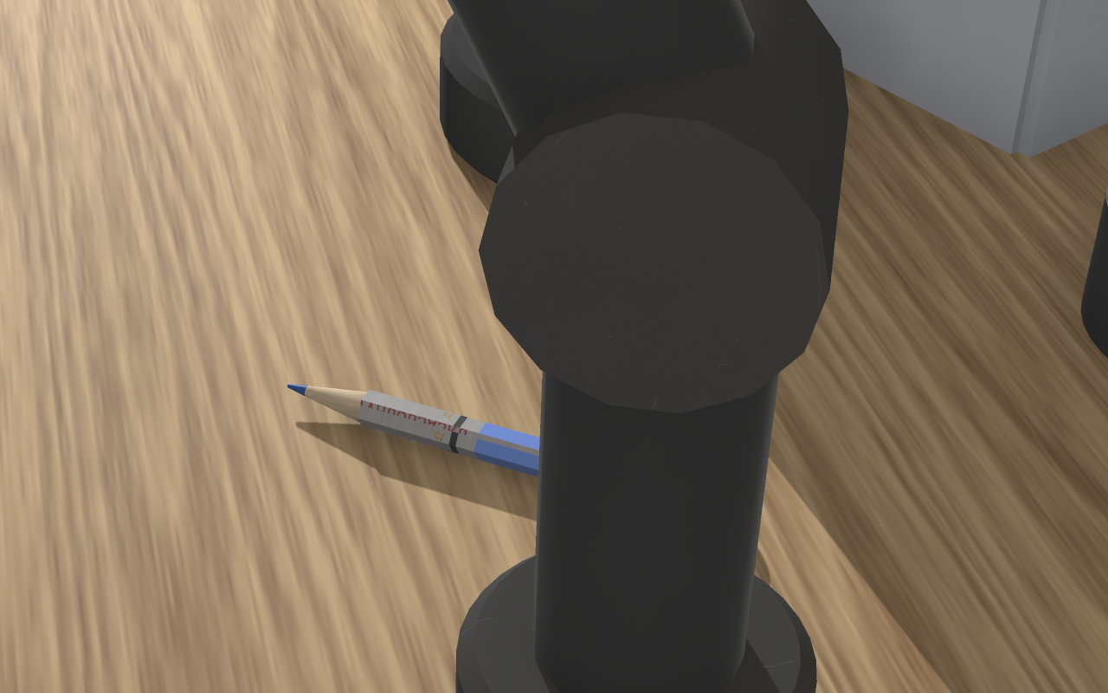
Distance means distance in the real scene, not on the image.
Question: Distance, the spot at pixel 1076,73 to the spot at pixel 985,298?
Answer: It comes to 114 mm.

Question: How long would a straight line from the spot at pixel 621,488 to the spot at pixel 649,690 be?
Answer: Straight line: 52 mm.

Question: what is distance of the spot at pixel 557,39 to the camera
Answer: 322 mm, roughly.

Question: Tell me how far into the scene the spot at pixel 649,690 sits, measured from the camera.
Answer: It's roughly 401 mm from the lens.

Question: In terms of distance to the camera, which is greater: the spot at pixel 1076,73 or the spot at pixel 573,598?
Answer: The spot at pixel 1076,73, it's more distant.

Question: Say the depth of the spot at pixel 985,298.
Answer: Around 606 mm.

